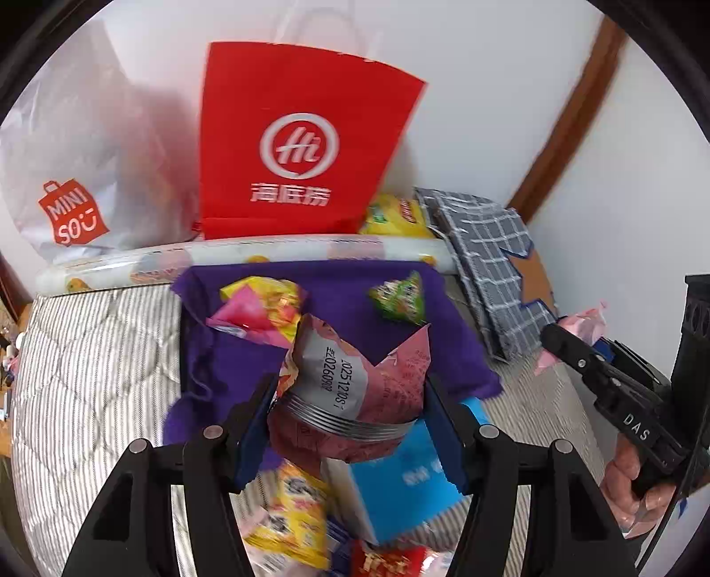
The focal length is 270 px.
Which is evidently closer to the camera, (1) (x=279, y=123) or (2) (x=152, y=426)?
(2) (x=152, y=426)

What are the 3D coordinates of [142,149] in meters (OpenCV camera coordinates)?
(-0.225, -0.171, 0.191)

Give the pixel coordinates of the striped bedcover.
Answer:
(88, 355)

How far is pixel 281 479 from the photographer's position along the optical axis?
16.5 cm

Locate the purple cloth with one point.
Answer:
[345, 299]

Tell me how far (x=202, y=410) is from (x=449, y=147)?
21.53 inches

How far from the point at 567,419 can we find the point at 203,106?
67.1cm

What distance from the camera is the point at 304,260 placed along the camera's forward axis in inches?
12.60

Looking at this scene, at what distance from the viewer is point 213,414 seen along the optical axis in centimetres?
21.1

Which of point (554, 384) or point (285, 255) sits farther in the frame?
point (554, 384)

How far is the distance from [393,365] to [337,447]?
0.130ft

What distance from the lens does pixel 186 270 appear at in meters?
0.257

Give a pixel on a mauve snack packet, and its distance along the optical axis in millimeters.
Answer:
[355, 376], 90 millimeters

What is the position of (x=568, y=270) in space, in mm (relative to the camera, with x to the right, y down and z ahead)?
(516, -88, 489)

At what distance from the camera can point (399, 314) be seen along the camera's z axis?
12.72 inches

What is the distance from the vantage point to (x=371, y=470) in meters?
0.175

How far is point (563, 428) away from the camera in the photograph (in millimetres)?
317

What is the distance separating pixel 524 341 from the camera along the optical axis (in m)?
0.366

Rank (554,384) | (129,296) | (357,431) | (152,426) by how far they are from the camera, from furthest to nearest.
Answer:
(554,384) > (129,296) > (152,426) > (357,431)

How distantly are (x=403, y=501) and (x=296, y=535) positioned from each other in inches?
3.22
